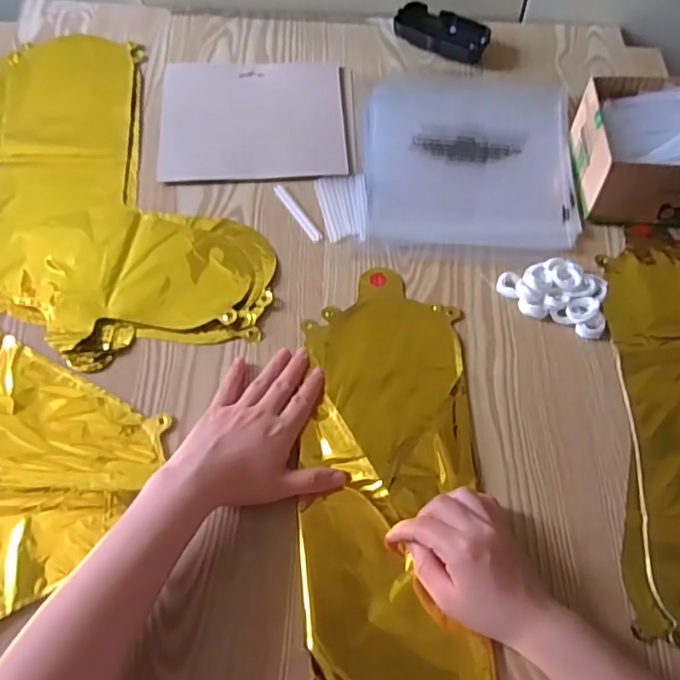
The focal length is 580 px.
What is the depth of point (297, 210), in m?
0.56
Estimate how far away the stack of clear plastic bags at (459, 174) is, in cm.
61.4
